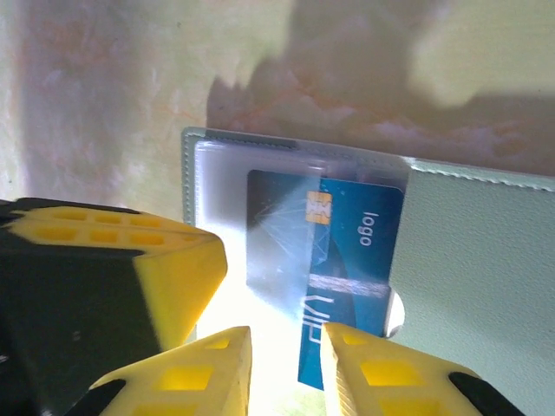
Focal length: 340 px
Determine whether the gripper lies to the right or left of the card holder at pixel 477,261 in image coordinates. left
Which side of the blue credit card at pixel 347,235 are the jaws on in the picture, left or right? left
